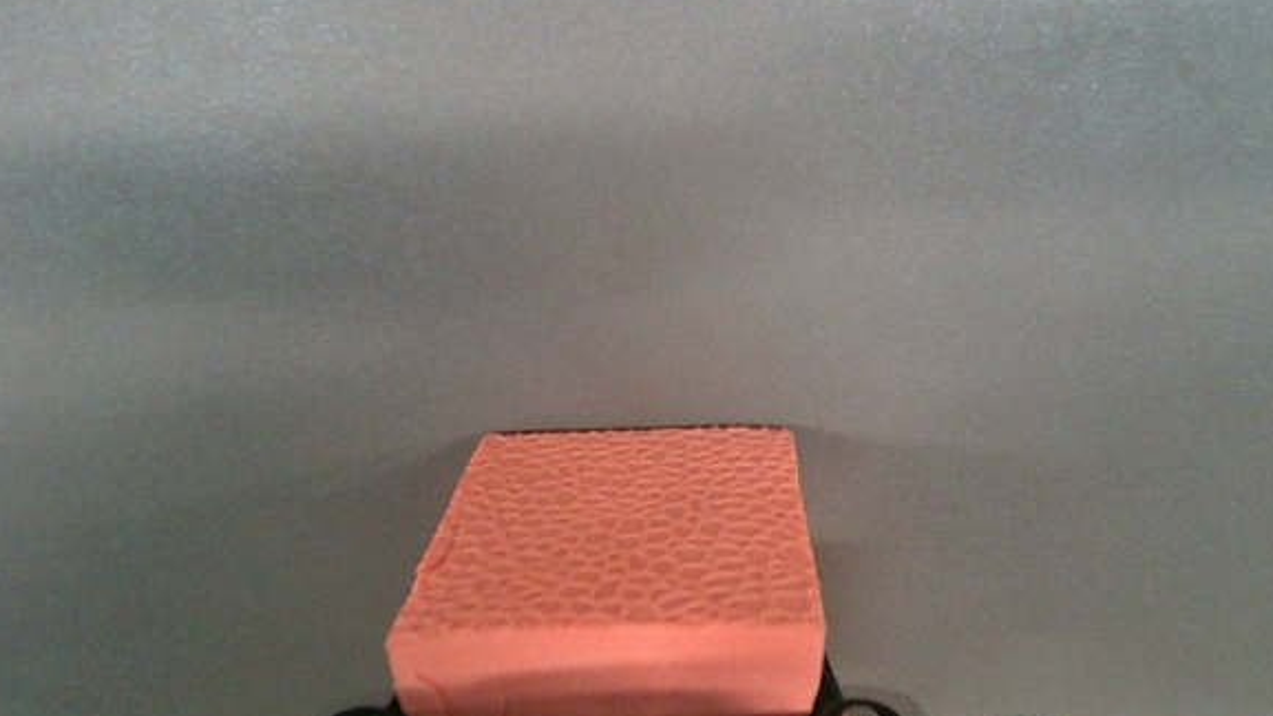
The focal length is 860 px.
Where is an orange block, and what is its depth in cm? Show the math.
Pixel: (606, 644)
Edges: (390, 640), (823, 640)
Apparent size = 823 − 390 = 433 px
True size ≈ 5.7 cm
Distance = focal length × true size / apparent size = 860 × 5.7 / 433 = 11.3 cm
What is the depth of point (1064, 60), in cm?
13.9
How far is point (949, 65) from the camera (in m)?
0.140
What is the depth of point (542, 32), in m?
0.138
